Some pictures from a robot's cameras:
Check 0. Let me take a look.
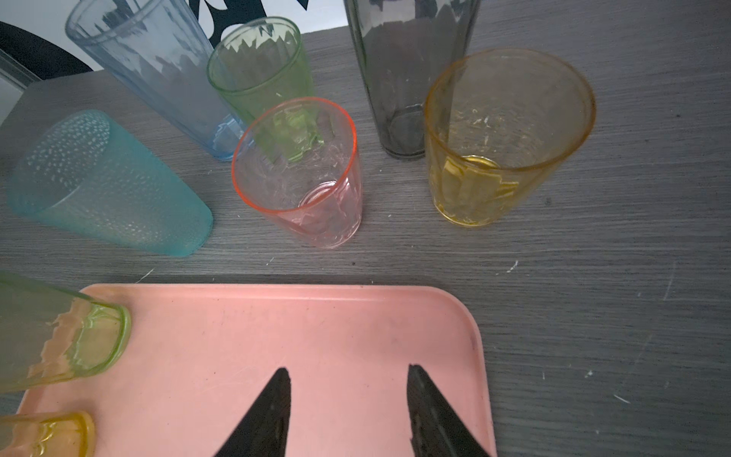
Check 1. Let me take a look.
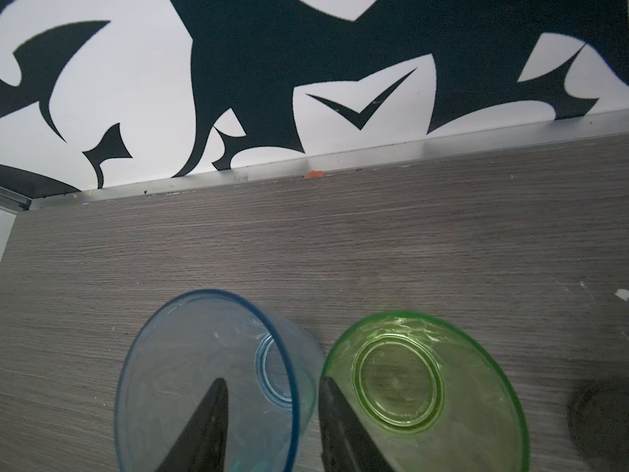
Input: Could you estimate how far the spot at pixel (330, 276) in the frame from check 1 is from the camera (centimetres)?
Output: approximately 24.5 cm
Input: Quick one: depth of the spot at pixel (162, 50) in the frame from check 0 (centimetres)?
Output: approximately 19.0 cm
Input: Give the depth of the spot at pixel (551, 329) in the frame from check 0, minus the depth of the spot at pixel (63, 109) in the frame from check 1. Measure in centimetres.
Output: -6.5 cm
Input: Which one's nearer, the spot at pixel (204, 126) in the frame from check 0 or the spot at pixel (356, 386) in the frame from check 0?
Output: the spot at pixel (356, 386) in the frame from check 0
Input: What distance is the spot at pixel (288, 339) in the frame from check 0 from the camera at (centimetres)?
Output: approximately 20.5 cm
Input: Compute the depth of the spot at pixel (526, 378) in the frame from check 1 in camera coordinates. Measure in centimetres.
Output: approximately 20.0 cm
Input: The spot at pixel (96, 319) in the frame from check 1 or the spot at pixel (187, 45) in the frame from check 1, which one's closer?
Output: the spot at pixel (187, 45) in the frame from check 1
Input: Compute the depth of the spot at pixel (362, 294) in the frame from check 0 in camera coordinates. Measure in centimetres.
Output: approximately 20.4 cm
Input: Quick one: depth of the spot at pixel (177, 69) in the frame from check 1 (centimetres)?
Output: approximately 20.9 cm
